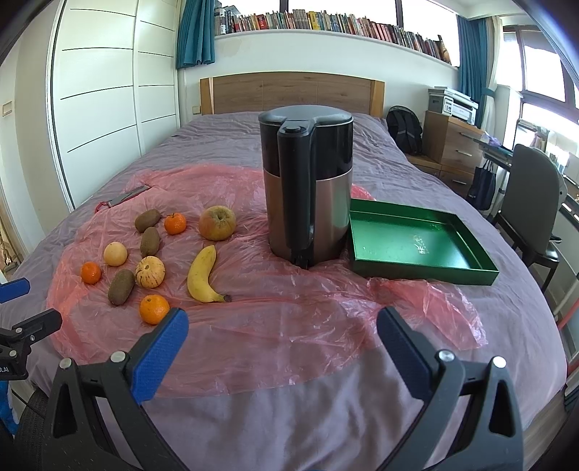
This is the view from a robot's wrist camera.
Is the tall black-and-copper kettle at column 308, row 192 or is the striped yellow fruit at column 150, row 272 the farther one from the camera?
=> The striped yellow fruit.
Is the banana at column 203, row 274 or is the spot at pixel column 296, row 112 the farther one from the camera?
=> The banana at column 203, row 274.
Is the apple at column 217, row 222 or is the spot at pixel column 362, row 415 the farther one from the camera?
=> The apple at column 217, row 222.
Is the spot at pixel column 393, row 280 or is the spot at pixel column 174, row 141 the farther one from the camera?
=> The spot at pixel column 174, row 141.
